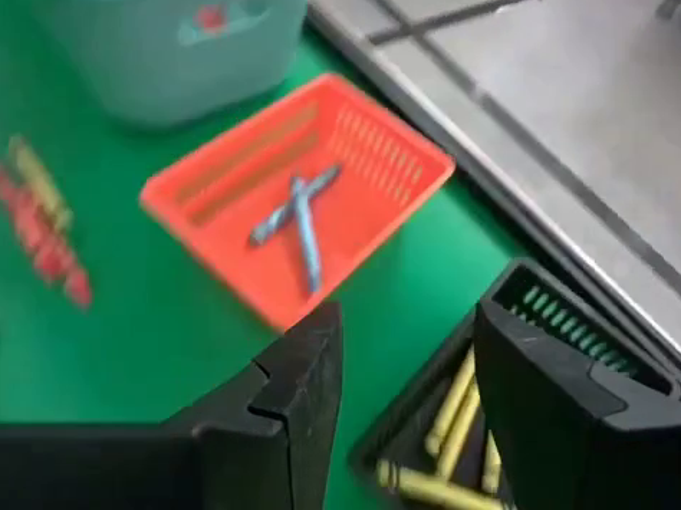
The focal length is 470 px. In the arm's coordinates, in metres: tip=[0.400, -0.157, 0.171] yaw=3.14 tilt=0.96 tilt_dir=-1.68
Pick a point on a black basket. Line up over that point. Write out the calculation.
Black basket: pixel (527, 292)
Spot straight below the gripper: (353, 445)
Gap right in the image ≈ 0.103 m
Gap up in the image ≈ 0.089 m
Image right, in the arm's axes = (cos(yaw), sin(yaw)) = (cos(3.14), sin(3.14)) = (-1.000, 0.002)
Image up, in the arm's axes = (-sin(yaw), cos(yaw)) = (-0.002, -1.000)
Move = gap right * image right + gap up * image up = 0.103 * (-1.000, 0.002) + 0.089 * (-0.002, -1.000) = (-0.103, -0.089) m
Target = tip + move = (0.400, -0.157) + (-0.103, -0.089) = (0.297, -0.246) m
Length of the move = sqrt((-0.103)^2 + (-0.089)^2) = 0.136 m
Already lined up (within 0.02 m)? 0.136 >= 0.02, so no
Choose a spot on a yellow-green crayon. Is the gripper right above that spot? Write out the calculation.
Yellow-green crayon: pixel (438, 431)
Spot straight below the gripper: (353, 445)
Gap right in the image ≈ 0.050 m
Gap up in the image ≈ 0.014 m
Image right, in the arm's axes = (cos(yaw), sin(yaw)) = (cos(3.14), sin(3.14)) = (-1.000, 0.002)
Image up, in the arm's axes = (-sin(yaw), cos(yaw)) = (-0.002, -1.000)
Move = gap right * image right + gap up * image up = 0.050 * (-1.000, 0.002) + 0.014 * (-0.002, -1.000) = (-0.050, -0.014) m
Target = tip + move = (0.400, -0.157) + (-0.050, -0.014) = (0.350, -0.171) m
Length of the move = sqrt((-0.050)^2 + (-0.014)^2) = 0.052 m
Lined up (within 0.02 m)? 0.052 >= 0.02, so no
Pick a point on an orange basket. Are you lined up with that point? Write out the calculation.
Orange basket: pixel (323, 128)
Spot straight below the gripper: (353, 445)
Gap right in the image ≈ -0.027 m
Gap up in the image ≈ 0.217 m
Image right, in the arm's axes = (cos(yaw), sin(yaw)) = (cos(3.14), sin(3.14)) = (-1.000, 0.002)
Image up, in the arm's axes = (-sin(yaw), cos(yaw)) = (-0.002, -1.000)
Move = gap right * image right + gap up * image up = -0.027 * (-1.000, 0.002) + 0.217 * (-0.002, -1.000) = (0.027, -0.217) m
Target = tip + move = (0.400, -0.157) + (0.027, -0.217) = (0.427, -0.374) m
Length of the move = sqrt(0.027^2 + (-0.217)^2) = 0.219 m
Lined up (within 0.02 m)? 0.219 >= 0.02, so no
